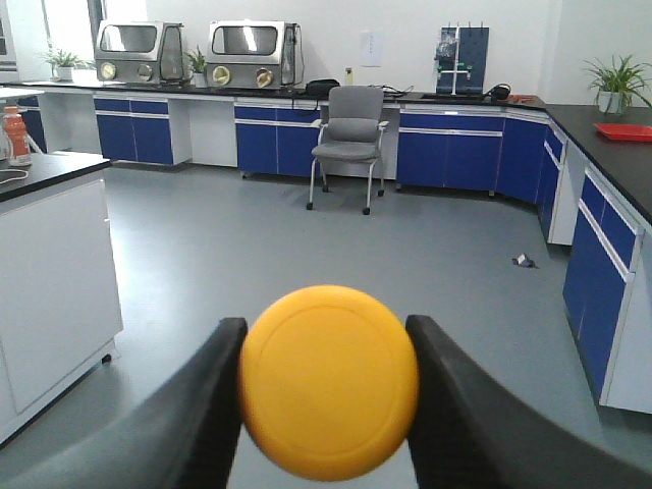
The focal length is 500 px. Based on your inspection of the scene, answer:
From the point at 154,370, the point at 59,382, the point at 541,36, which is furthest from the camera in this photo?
the point at 541,36

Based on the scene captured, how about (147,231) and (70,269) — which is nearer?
(70,269)

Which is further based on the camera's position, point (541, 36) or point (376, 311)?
point (541, 36)

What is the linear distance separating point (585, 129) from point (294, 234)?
173.3cm

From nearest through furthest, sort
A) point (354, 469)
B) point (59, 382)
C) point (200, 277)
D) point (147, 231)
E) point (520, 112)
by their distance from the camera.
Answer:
point (354, 469)
point (59, 382)
point (200, 277)
point (147, 231)
point (520, 112)

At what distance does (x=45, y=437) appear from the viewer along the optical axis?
1572mm

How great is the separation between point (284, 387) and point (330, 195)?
13.093 ft

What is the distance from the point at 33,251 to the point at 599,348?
6.012ft

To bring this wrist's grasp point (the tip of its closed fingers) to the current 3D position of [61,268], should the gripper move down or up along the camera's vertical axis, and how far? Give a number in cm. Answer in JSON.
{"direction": "down", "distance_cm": 10.6}

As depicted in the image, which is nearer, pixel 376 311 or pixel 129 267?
pixel 376 311

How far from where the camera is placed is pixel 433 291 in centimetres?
241.5

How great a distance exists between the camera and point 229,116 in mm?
4693

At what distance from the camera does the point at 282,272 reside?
2.68m

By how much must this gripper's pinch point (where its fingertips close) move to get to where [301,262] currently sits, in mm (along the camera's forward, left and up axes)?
(2688, 135, -164)

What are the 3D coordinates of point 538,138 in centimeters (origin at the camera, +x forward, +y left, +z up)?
(354.4, -149.3, 62.8)

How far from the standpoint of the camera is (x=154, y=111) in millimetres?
4554

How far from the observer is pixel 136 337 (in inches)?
82.87

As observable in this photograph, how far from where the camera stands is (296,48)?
464.6cm

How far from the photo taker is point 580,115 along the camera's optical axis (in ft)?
10.05

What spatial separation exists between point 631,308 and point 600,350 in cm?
26.0

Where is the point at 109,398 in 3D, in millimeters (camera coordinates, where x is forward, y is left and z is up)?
(1746, 742, -591)

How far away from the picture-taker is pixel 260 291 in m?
2.49

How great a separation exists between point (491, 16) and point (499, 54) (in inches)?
12.24

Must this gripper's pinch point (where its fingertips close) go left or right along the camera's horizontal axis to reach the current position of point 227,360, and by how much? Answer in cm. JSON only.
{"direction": "left", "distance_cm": 1.9}

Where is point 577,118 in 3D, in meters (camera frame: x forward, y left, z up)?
(2.934, -1.458, 0.631)

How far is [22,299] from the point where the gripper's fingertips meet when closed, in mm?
1702

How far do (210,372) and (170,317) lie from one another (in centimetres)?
230.7
